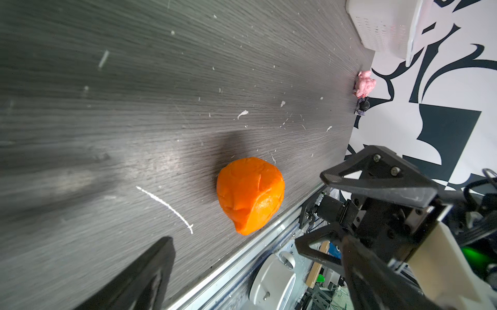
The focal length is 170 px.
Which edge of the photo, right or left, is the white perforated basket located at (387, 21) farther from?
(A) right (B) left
B
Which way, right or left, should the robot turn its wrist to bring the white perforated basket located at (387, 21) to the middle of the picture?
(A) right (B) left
A
